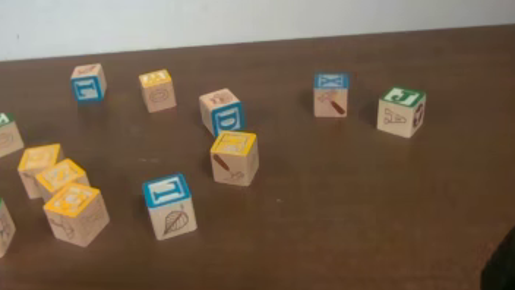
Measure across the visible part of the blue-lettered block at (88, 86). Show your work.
True size ≈ 4.2 cm
Edges: (86, 64), (91, 101)
Apparent size = sqrt((91 - 86)^2 + (101 - 64)^2) = 37 px
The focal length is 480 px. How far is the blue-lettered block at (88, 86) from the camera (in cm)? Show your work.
Depth = focal length * true size / apparent size = 480 * 4.2 / 37 = 54.5 cm
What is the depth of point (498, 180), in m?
0.354
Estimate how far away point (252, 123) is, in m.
0.462
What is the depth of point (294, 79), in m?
0.528
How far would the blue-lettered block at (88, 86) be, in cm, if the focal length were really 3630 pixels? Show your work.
Depth = focal length * true size / apparent size = 3630 * 4.2 / 37 = 412.1 cm
